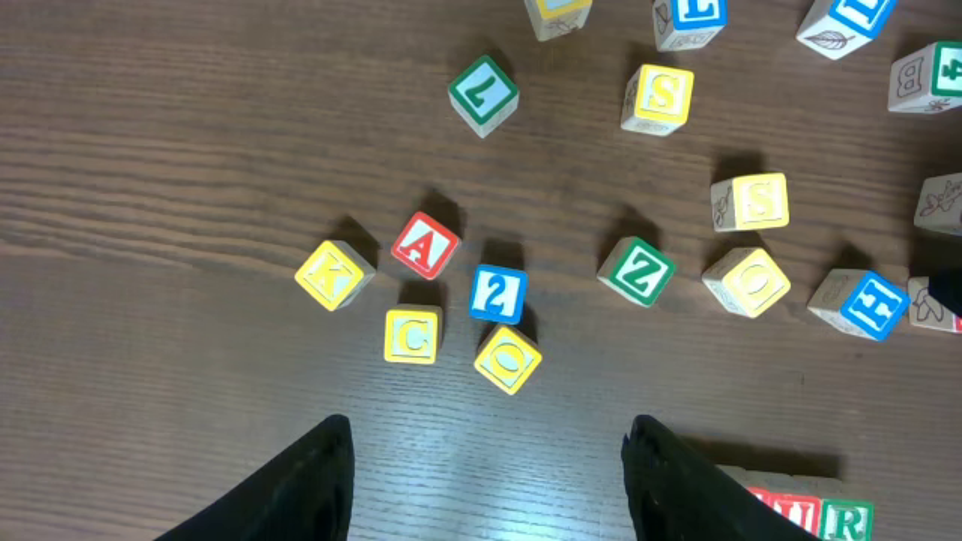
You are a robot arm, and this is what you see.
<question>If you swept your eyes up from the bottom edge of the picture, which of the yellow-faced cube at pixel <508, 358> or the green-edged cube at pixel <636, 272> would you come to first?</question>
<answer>the yellow-faced cube</answer>
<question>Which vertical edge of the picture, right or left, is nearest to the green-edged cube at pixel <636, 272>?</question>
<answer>right</answer>
